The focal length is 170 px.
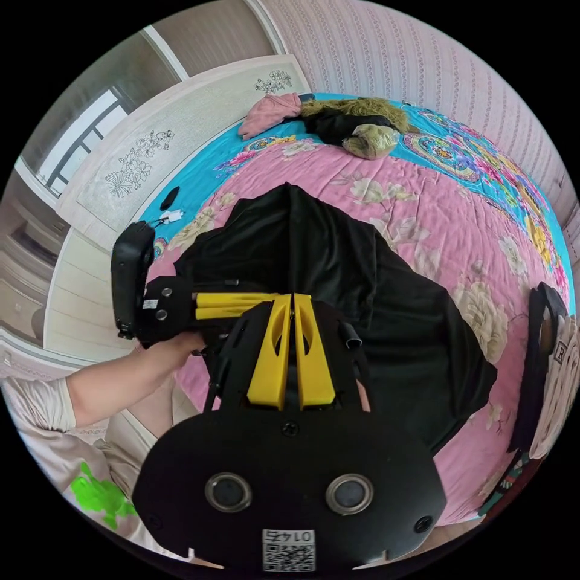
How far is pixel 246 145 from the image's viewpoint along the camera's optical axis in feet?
2.293

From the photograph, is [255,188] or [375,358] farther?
[255,188]

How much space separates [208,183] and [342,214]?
656 mm

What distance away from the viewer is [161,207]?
67.6 centimetres

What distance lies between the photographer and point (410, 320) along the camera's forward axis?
0.266 meters

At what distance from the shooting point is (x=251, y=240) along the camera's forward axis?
1.338 feet

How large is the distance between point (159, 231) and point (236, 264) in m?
0.554

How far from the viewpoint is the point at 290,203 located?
386mm

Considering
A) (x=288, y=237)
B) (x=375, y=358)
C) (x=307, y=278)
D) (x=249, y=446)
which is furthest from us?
(x=288, y=237)

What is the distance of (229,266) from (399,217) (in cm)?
43.2

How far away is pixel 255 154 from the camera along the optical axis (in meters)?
0.623

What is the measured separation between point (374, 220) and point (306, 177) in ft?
0.863

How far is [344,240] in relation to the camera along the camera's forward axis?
0.328 m

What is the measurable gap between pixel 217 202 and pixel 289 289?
1.555 feet

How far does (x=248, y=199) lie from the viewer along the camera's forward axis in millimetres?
453

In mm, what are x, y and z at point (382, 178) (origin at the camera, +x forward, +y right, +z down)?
(385, 278, -348)

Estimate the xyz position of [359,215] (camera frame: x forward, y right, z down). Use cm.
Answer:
(36.5, 17.3, -19.6)

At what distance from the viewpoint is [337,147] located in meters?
0.493

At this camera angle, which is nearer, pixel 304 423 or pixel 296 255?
pixel 304 423

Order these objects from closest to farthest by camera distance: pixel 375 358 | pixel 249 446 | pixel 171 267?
1. pixel 249 446
2. pixel 375 358
3. pixel 171 267

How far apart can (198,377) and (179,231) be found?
0.534m

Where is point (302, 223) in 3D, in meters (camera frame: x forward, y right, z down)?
(0.369, 0.033, -0.167)

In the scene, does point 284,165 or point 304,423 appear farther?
point 284,165
